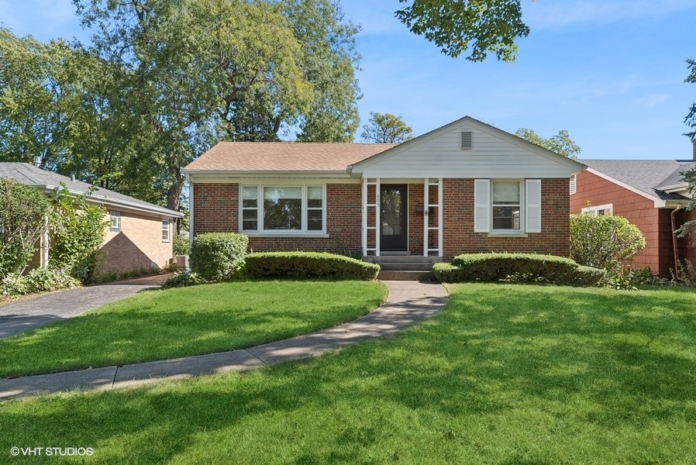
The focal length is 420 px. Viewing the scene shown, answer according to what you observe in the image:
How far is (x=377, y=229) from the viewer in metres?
12.4

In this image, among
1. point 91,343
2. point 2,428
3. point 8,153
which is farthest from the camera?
point 8,153

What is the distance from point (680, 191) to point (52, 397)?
50.7 feet

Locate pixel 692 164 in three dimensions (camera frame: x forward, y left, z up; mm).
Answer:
(14797, -12270, 2415)

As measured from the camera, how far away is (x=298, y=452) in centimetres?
276

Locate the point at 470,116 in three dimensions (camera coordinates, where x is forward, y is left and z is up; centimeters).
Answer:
(1256, -371, 350)

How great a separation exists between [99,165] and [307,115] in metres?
15.1

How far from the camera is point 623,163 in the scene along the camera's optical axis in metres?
16.3

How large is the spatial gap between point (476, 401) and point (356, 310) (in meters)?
3.59

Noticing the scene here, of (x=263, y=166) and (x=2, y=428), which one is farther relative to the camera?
(x=263, y=166)

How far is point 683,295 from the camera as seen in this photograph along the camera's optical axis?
8.57 m

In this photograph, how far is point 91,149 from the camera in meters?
26.6

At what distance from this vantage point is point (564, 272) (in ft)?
33.7

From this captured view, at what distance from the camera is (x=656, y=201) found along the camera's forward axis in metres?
12.3

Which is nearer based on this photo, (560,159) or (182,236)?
(560,159)

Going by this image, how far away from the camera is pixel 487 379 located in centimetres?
401

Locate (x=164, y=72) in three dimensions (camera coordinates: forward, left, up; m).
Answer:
(20.94, 9.24, 8.07)

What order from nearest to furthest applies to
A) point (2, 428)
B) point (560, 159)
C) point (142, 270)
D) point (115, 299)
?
1. point (2, 428)
2. point (115, 299)
3. point (560, 159)
4. point (142, 270)

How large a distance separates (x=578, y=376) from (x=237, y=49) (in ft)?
74.1

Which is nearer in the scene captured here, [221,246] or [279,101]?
[221,246]

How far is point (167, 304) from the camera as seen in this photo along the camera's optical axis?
26.0ft

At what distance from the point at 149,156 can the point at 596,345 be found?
2228 centimetres

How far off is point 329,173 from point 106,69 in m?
17.3
